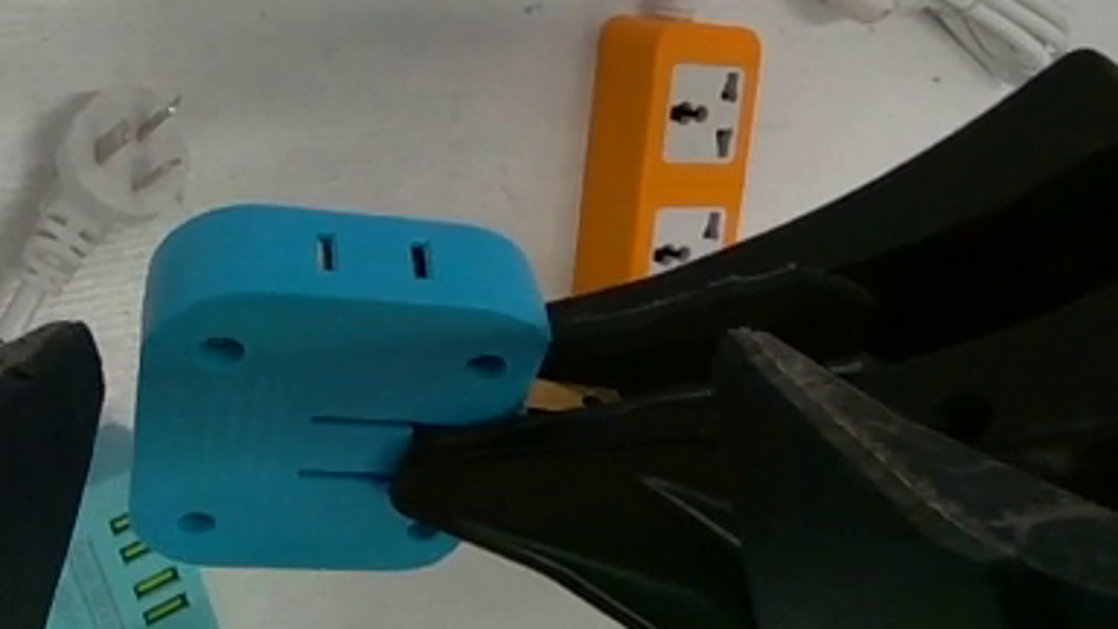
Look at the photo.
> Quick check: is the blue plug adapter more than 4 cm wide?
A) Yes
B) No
A
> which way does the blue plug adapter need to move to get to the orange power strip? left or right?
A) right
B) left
A
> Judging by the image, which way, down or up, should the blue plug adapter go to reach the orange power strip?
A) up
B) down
A
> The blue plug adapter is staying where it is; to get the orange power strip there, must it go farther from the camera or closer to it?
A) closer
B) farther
A
